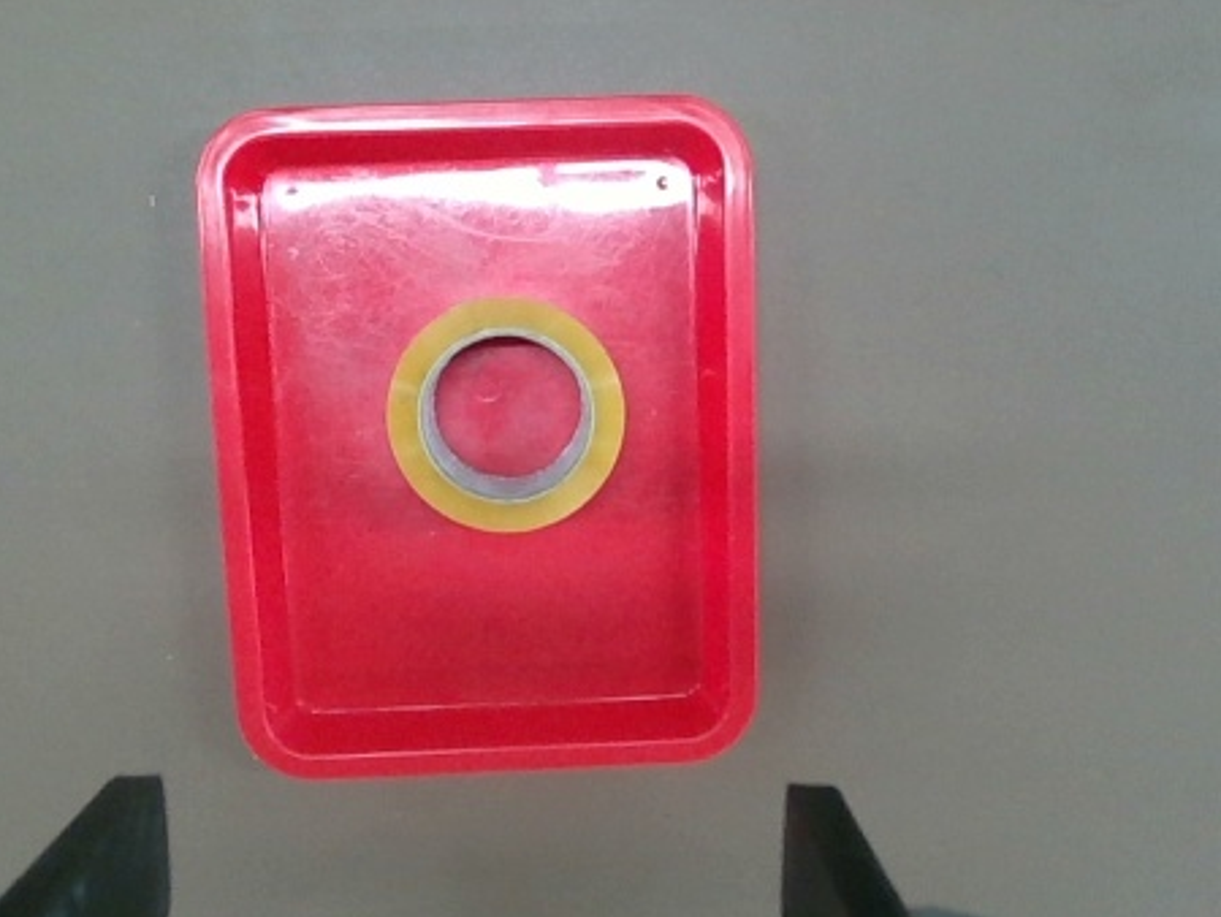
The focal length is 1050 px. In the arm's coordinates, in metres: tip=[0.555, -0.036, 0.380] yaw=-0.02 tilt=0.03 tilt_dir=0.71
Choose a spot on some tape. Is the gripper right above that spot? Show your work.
Tape: at (508, 514)
Going straight down, the gripper lands at: (512, 469)
Gap right in the image ≈ -0.002 m
Gap up in the image ≈ -0.014 m
Image right, in the arm's axes = (cos(yaw), sin(yaw)) = (cos(-0.02), sin(-0.02)) = (1.000, -0.020)
Image up, in the arm's axes = (-sin(yaw), cos(yaw)) = (0.020, 1.000)
Move = gap right × image right + gap up × image up = -0.002 × (1.000, -0.020) + (-0.014) × (0.020, 1.000) = (-0.002, -0.014) m
Target = tip + move = (0.555, -0.036) + (-0.002, -0.014) = (0.553, -0.050) m
Length of the move = √((-0.002)² + (-0.014)²) = 0.014 m
Lined up (within 0.02 m)? 0.014 < 0.02, so yes
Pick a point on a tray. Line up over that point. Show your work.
Tray: at (332, 641)
Going straight down, the gripper lands at: (512, 469)
Gap right in the image ≈ -0.097 m
Gap up in the image ≈ -0.091 m
Image right, in the arm's axes = (cos(yaw), sin(yaw)) = (cos(-0.02), sin(-0.02)) = (1.000, -0.020)
Image up, in the arm's axes = (-sin(yaw), cos(yaw)) = (0.020, 1.000)
Move = gap right × image right + gap up × image up = -0.097 × (1.000, -0.020) + (-0.091) × (0.020, 1.000) = (-0.099, -0.089) m
Target = tip + move = (0.555, -0.036) + (-0.099, -0.089) = (0.456, -0.125) m
Length of the move = √((-0.099)² + (-0.089)²) = 0.133 m
Already lined up (within 0.02 m)? 0.133 ≥ 0.02, so no
